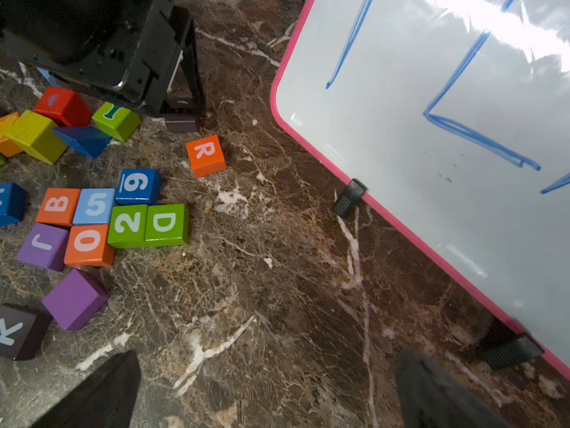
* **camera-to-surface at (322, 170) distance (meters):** 0.26
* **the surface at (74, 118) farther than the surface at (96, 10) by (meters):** 0.11
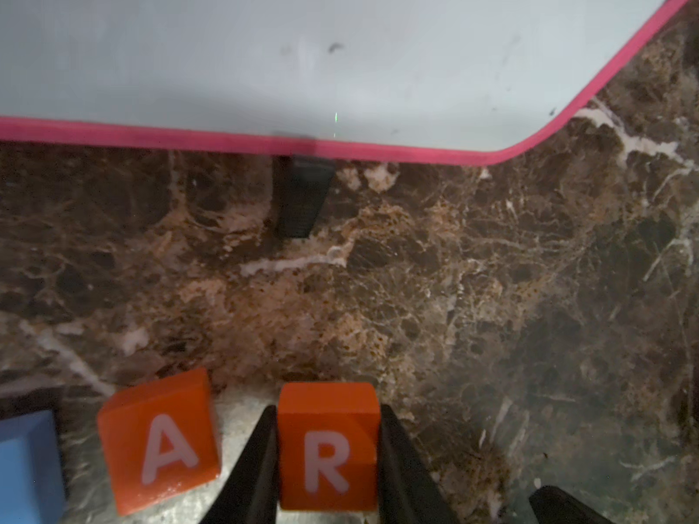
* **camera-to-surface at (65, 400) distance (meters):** 0.09
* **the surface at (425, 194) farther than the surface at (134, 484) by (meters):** 0.05
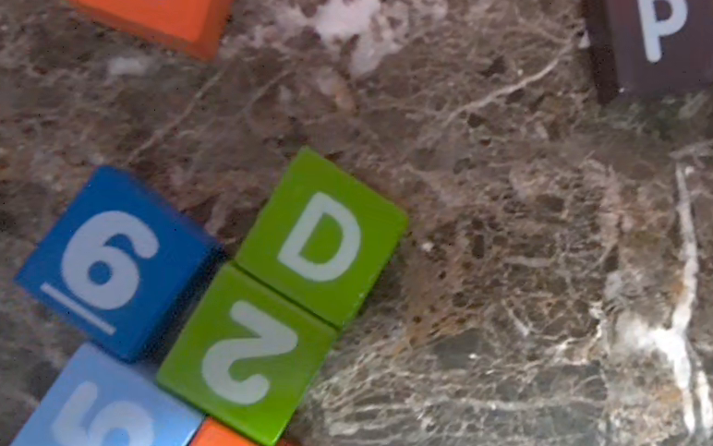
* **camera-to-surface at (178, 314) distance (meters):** 0.16
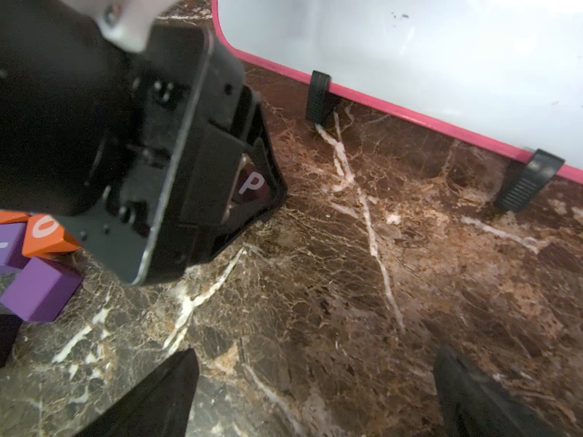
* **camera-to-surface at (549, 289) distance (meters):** 0.12
